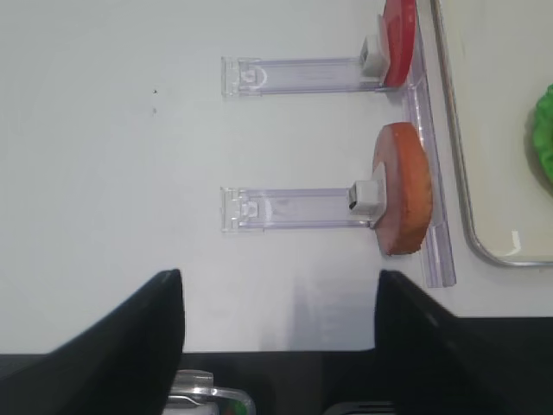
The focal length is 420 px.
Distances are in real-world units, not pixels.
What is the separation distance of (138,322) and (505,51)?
0.420 m

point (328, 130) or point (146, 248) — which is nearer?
point (146, 248)

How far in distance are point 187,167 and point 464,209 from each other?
9.32 inches

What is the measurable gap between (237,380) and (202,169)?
6.76 inches

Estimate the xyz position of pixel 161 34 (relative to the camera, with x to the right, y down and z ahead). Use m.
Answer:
(-0.112, -0.148, 0.410)

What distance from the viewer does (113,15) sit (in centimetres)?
41.7

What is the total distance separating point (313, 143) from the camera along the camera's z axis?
0.375 meters

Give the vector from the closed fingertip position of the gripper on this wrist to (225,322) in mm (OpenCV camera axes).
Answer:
(-41, 77, 211)

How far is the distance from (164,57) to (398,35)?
0.701 feet

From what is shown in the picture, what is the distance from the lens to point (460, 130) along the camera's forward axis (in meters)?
0.371

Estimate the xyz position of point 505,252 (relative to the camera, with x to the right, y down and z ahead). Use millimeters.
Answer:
(185, 51, 345)

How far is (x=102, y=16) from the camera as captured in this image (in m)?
0.416

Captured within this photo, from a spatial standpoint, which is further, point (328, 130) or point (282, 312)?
point (328, 130)

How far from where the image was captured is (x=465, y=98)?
15.16 inches

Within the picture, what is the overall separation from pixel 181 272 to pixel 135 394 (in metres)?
0.265

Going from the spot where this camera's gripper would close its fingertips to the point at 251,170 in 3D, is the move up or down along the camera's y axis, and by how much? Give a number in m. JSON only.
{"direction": "up", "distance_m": 0.043}

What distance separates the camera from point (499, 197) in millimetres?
358

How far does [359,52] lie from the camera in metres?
0.400

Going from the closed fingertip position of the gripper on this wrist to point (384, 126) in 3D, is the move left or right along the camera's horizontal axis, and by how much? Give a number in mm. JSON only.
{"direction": "right", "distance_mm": 75}

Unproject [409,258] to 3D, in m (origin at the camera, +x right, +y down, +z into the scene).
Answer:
(0.107, 0.057, 0.345)

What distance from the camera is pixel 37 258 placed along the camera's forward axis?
349 millimetres

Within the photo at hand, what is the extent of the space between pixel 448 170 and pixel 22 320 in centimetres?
36.7

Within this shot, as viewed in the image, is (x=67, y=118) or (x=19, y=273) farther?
(x=67, y=118)

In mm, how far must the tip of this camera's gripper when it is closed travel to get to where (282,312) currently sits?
223

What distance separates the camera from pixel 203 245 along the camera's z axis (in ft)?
1.147
